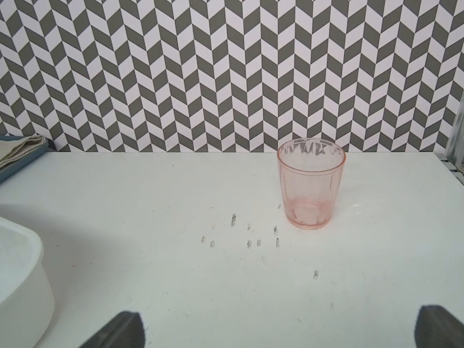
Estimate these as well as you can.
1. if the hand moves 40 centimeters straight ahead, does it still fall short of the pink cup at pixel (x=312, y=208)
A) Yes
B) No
B
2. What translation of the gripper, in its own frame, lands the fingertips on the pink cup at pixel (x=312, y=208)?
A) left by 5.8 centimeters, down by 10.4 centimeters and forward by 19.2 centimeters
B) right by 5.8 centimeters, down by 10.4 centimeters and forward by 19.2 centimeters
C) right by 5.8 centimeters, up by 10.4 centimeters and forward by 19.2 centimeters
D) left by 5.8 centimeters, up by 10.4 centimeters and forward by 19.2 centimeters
B
